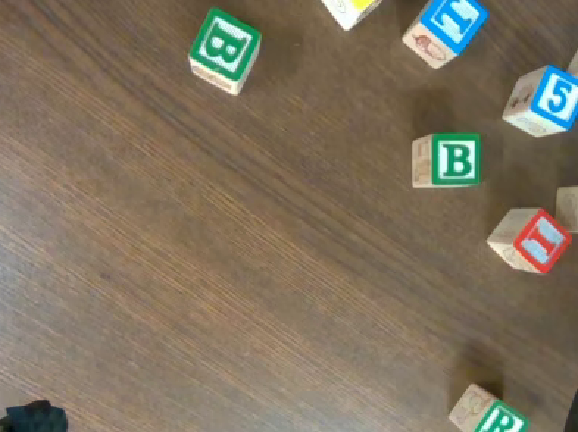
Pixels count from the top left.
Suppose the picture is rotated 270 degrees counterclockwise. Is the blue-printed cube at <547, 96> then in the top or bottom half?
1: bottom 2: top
1
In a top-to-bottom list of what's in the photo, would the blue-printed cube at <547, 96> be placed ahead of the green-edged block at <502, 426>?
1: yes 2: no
1
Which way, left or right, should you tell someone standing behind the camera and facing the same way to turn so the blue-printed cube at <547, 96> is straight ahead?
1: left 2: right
2
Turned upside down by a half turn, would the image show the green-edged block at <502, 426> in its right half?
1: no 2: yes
1
